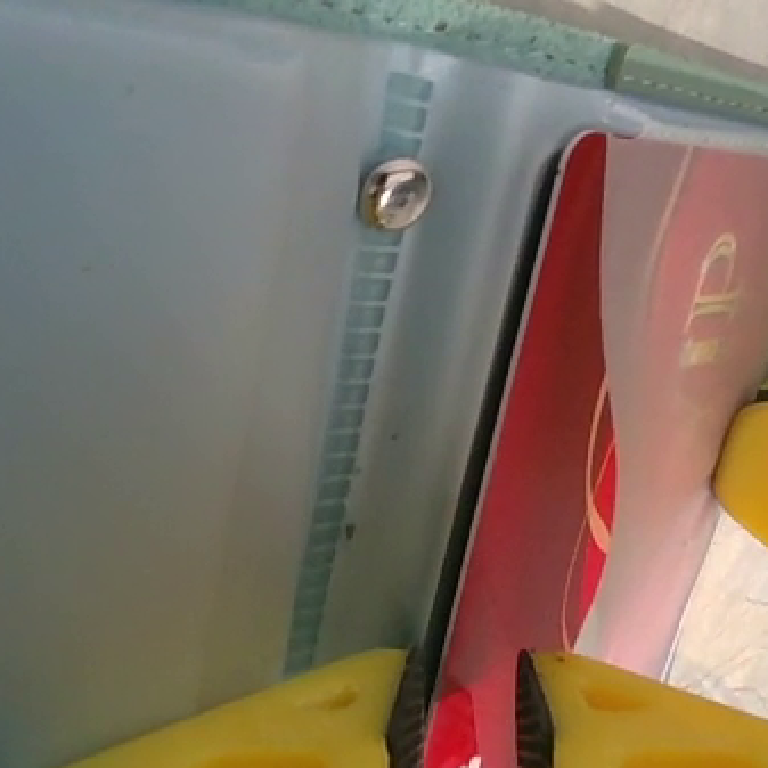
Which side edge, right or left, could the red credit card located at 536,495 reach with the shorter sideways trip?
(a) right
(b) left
a
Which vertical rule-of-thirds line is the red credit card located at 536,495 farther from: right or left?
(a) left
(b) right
a
